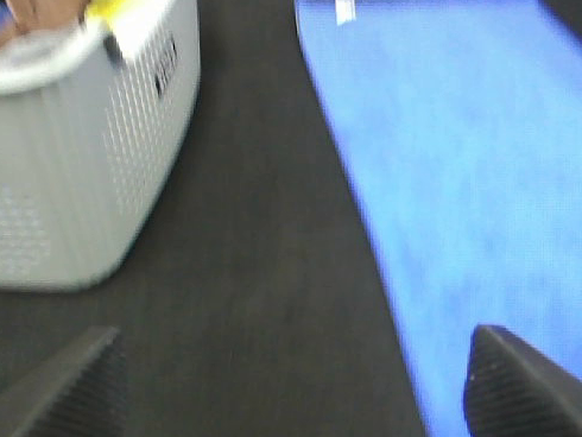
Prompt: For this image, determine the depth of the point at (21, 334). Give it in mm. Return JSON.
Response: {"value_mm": 424}

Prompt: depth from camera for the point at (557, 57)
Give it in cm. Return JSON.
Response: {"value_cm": 71.1}

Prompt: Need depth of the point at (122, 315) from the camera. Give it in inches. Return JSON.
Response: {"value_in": 17.3}

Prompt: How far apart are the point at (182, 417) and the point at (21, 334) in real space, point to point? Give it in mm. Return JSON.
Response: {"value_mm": 135}

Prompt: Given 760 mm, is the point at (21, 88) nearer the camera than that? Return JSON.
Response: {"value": true}

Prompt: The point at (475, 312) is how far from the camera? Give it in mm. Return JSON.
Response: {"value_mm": 455}

